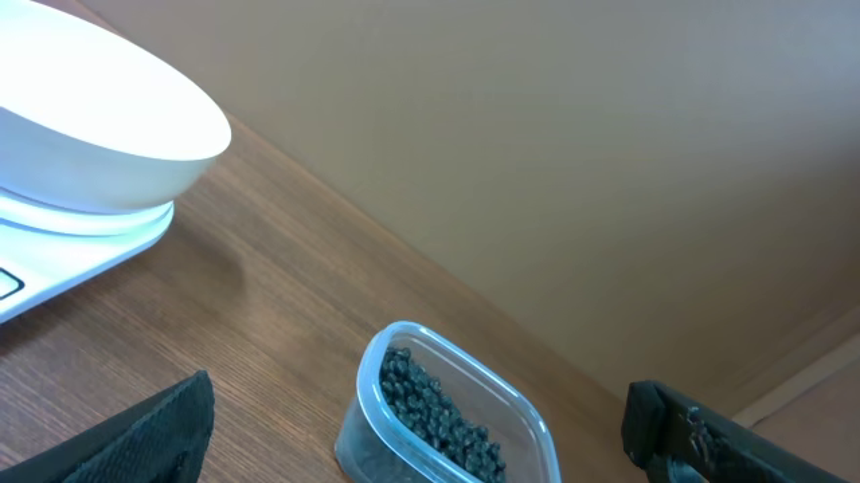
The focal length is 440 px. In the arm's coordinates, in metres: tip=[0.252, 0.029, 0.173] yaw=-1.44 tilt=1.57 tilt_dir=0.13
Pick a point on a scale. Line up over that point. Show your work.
Scale: pixel (114, 129)
Where the gripper would land: below the image
Error right in the image ≈ -0.205 m
Error up in the image ≈ 0.269 m
Image right, in the arm's axes = (cos(yaw), sin(yaw)) = (cos(-1.44), sin(-1.44)) = (0.130, -0.991)
Image up, in the arm's axes = (-sin(yaw), cos(yaw)) = (0.991, 0.130)
Move = error right × image right + error up × image up = -0.205 × (0.130, -0.991) + 0.269 × (0.991, 0.130) = (0.240, 0.238) m
Goal = tip + move = (0.252, 0.029) + (0.240, 0.238) = (0.492, 0.267) m
Length of the move = √(0.240² + 0.238²) = 0.338 m
Lined up already (within 0.02 m)? 0.338 ≥ 0.02, so no
